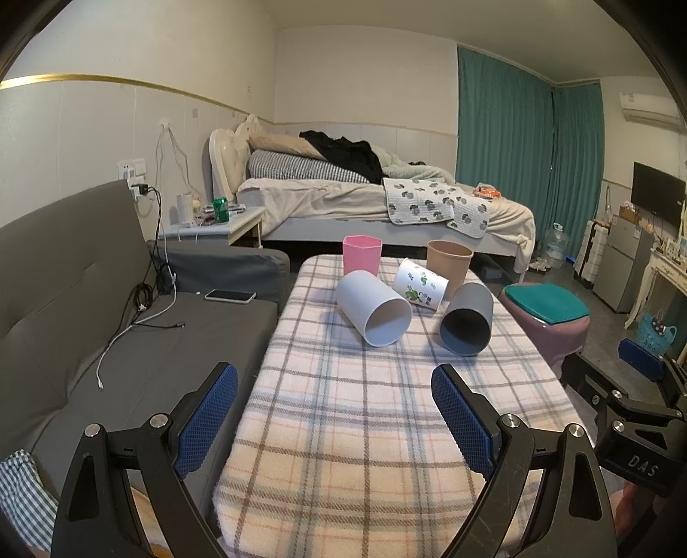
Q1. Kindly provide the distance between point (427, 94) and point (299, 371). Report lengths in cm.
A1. I'd say 323.3 cm.

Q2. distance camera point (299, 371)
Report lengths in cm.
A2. 29.3 cm, roughly.

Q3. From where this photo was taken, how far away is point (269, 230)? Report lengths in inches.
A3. 59.3 in from the camera.

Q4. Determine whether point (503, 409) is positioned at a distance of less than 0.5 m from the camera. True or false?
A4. True

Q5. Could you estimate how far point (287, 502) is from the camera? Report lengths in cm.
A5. Roughly 15.7 cm from the viewpoint.

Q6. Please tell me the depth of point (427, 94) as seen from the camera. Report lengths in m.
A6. 2.220 m, roughly.

